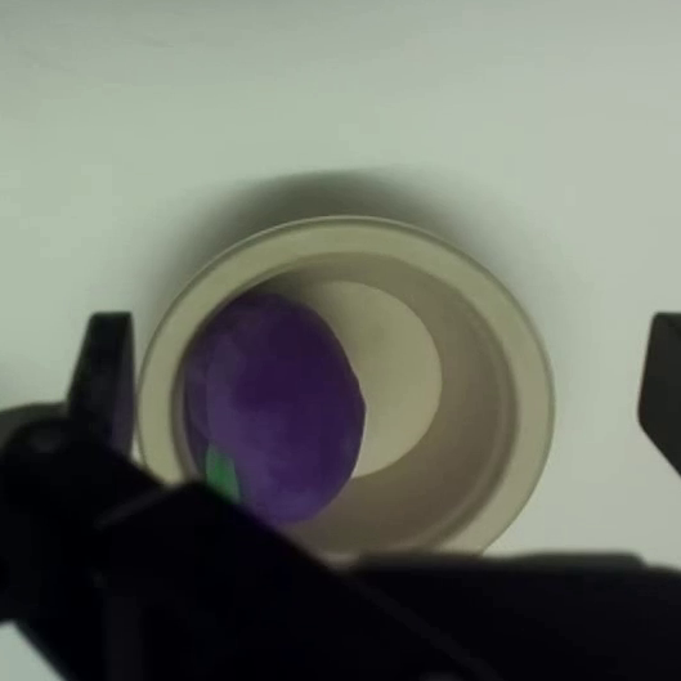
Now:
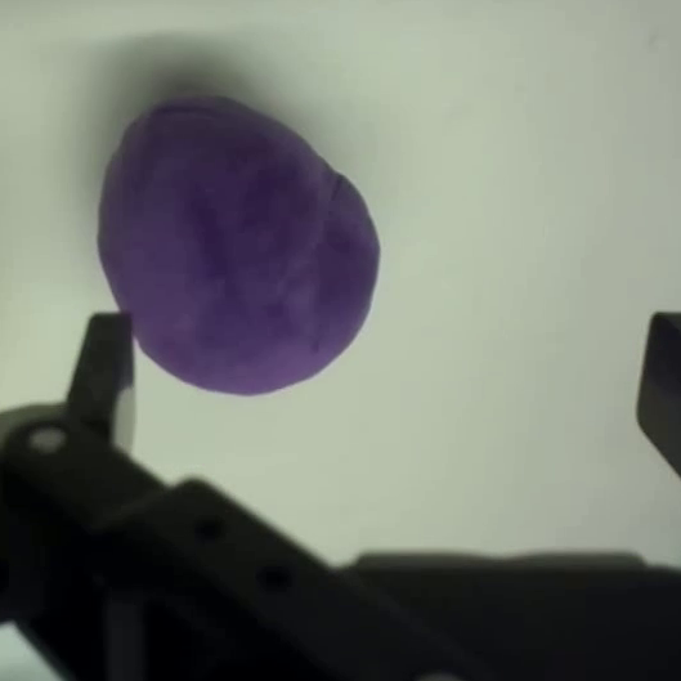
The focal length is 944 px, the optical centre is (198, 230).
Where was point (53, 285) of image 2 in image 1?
[574, 386]
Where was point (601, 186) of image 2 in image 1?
out of view
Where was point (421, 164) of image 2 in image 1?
out of view
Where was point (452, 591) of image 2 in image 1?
on the gripper
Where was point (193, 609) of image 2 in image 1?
on the gripper
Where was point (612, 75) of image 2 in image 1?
out of view
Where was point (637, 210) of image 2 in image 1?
out of view
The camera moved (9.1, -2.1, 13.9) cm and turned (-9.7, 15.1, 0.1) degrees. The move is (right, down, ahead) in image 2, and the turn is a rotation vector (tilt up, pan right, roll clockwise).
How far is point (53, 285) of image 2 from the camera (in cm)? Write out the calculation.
In image 1: (574, 386)
Lens distortion: small
Corrected for the turn = (574, 386) rotated by (9.7, -15.1, -0.1) degrees = (304, 219)
Disparity in x = 304 − 53 = 251 px
Pixels from centre = 304 − 198 = 106 px
Depth = (focal length × move right − pixels from centre × move ahead) / disparity = (944 × 9.1 − 106 × 13.9) / 251 = (8590.4 − 1473.4) / 251 = 7117 / 251 = 28.4 cm
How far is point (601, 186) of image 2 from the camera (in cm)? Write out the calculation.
In image 1: out of view, so can't triangulate
Depth ≈ 30.4 cm
